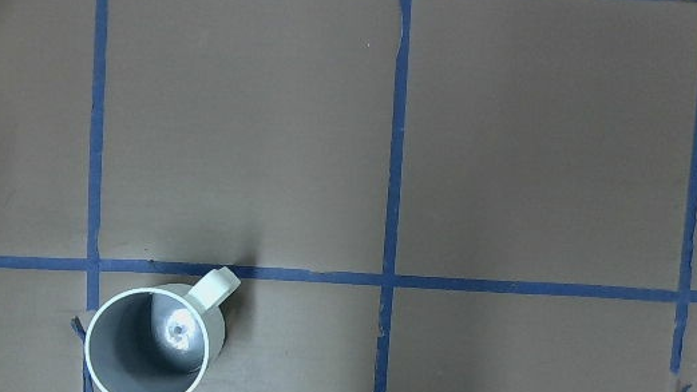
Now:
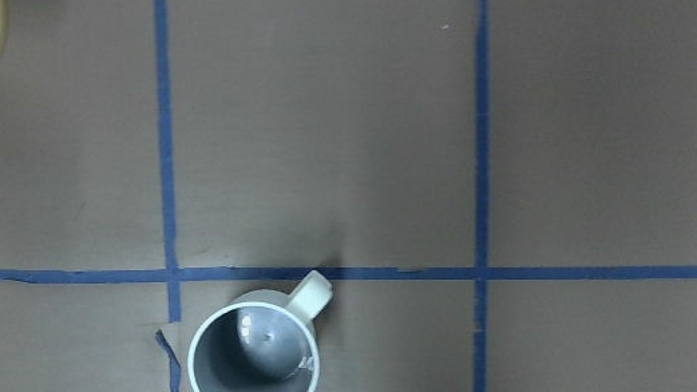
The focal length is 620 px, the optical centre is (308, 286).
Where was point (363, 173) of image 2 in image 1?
[280, 179]
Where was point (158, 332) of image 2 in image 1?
[75, 319]
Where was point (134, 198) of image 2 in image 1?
[62, 188]
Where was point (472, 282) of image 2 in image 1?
[379, 289]
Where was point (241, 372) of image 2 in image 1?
[152, 362]
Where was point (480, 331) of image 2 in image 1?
[384, 335]
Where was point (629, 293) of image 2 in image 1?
[524, 309]
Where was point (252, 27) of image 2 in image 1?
[184, 37]
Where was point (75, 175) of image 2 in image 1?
[7, 163]
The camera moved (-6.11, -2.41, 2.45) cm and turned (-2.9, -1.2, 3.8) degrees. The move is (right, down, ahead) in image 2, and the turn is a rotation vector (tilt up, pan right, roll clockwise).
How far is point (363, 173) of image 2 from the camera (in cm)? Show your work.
In image 1: (280, 179)
Lens distortion: small
With the camera's turn undone = (280, 179) rotated by (2.9, 1.2, -3.8) degrees = (285, 148)
Disparity in x = 285 - 363 = -78 px
Pixels from centre = 285 - 308 = -23 px
Depth = (focal length * move right - pixels from centre * move ahead) / disparity = (620 * (-6.11) - (-23) * 2.45) / (-78) = (-3788.2 - (-56.35)) / (-78) = -3731.85 / (-78) = 47.8 cm
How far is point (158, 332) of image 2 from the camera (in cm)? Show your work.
In image 1: (75, 319)
Lens distortion: small
With the camera's turn undone = (75, 319) rotated by (2.9, 1.2, -3.8) degrees = (92, 302)
Disparity in x = 92 - 158 = -66 px
Pixels from centre = 92 - 308 = -216 px
Depth = (focal length * move right - pixels from centre * move ahead) / disparity = (620 * (-6.11) - (-216) * 2.45) / (-66) = (-3788.2 - (-529.2)) / (-66) = -3259 / (-66) = 49.4 cm
